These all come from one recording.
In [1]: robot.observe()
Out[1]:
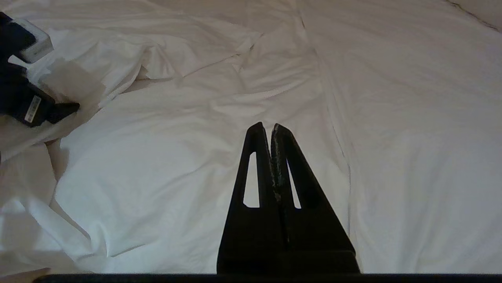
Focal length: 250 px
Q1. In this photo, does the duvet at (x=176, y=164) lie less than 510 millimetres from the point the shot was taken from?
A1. Yes.

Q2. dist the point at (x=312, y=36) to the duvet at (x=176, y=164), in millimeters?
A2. 489 millimetres.

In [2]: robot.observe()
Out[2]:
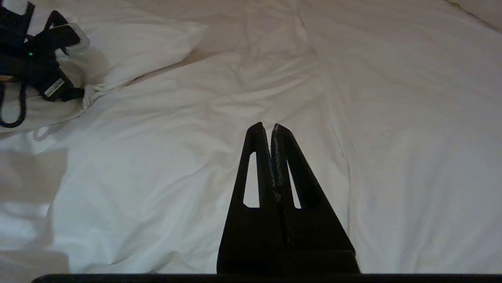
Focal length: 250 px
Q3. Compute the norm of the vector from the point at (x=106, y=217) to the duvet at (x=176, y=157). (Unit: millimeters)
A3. 129 millimetres.

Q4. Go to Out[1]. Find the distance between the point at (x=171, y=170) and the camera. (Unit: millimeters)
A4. 370 millimetres.

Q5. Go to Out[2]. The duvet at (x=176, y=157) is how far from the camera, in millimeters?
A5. 378 millimetres.

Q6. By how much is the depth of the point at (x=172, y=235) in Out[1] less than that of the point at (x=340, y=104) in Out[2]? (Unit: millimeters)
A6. 76 millimetres.

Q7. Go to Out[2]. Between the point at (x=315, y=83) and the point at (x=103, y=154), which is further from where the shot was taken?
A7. The point at (x=315, y=83).

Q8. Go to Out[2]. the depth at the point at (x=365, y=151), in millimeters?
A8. 371 millimetres.

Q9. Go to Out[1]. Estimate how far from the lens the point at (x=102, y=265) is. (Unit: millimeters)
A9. 360 millimetres.

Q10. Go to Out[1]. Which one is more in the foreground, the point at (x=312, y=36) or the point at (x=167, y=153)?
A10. The point at (x=167, y=153).

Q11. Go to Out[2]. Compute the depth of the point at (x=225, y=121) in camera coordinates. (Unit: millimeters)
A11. 423 millimetres.

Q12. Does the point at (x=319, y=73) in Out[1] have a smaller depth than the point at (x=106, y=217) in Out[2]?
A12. No.

